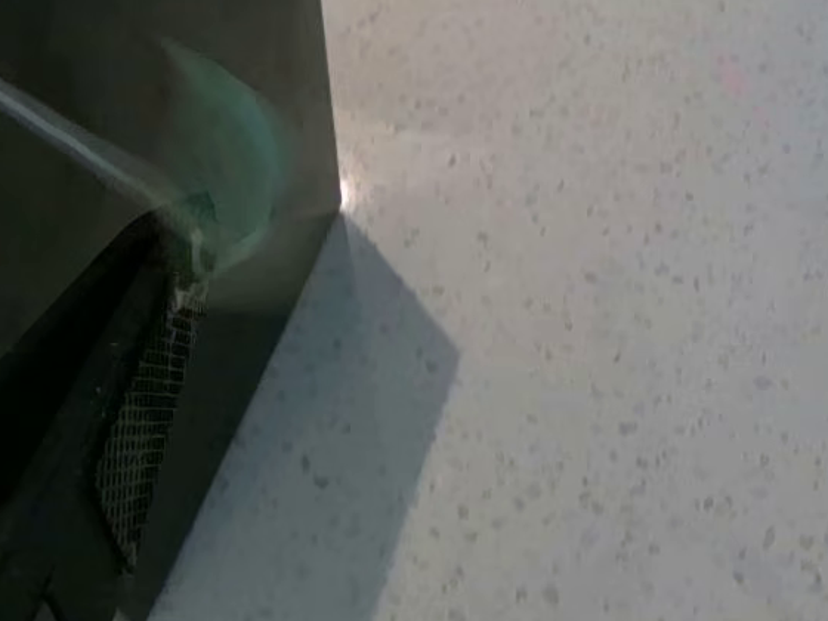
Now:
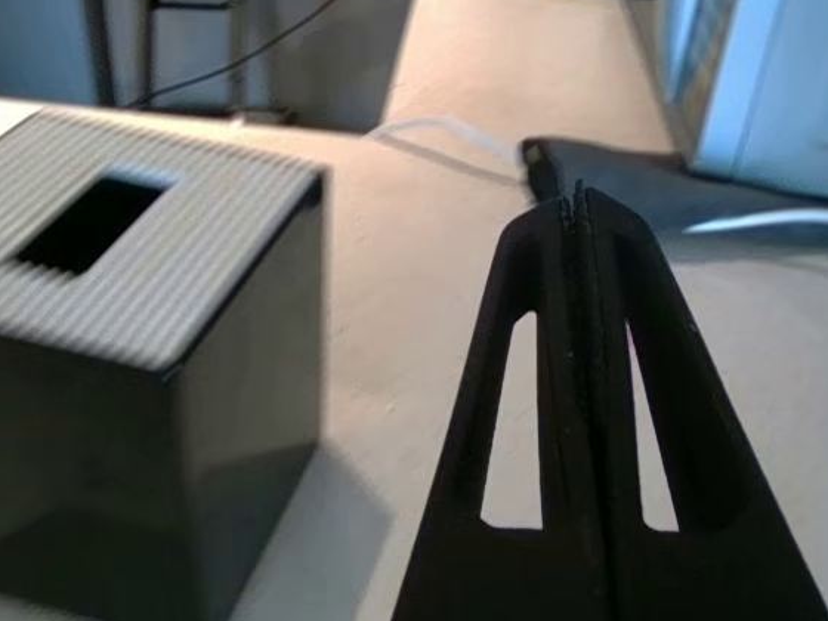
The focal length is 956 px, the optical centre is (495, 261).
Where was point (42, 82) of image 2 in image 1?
out of view
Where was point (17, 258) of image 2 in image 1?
out of view
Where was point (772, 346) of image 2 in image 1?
out of view
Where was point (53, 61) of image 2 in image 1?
out of view
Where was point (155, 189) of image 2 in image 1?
out of view
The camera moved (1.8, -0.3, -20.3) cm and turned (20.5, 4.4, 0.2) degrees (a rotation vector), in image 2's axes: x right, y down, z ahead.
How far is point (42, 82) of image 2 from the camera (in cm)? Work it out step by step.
Same point in image 1: out of view, so can't triangulate
Depth by eye ≈ 177.3 cm
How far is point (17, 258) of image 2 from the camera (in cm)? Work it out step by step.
Same point in image 1: out of view, so can't triangulate
Depth by eye ≈ 32.7 cm
